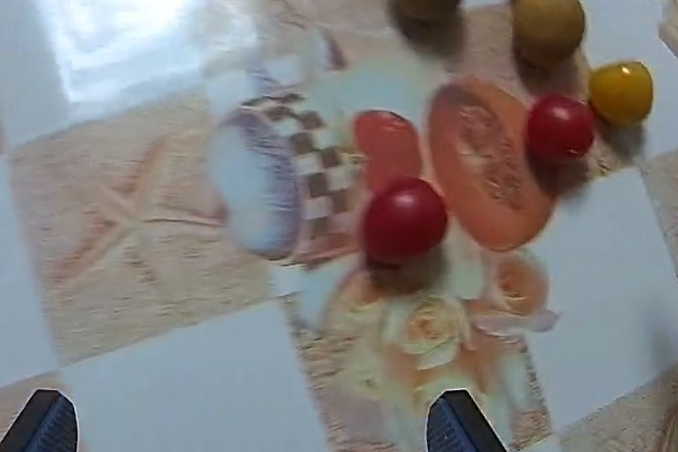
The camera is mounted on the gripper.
### To push the small yellow tomato at (624, 85) toward the red cherry tomato at (405, 214), should I put my hand on the left or right side of the small yellow tomato at (624, 85), as seen from the camera?
right

### If someone pokes the left side of the red cherry tomato at (405, 214) from the camera's perspective, does it slide farther or closer with respect to the small yellow tomato at (624, 85)?
closer

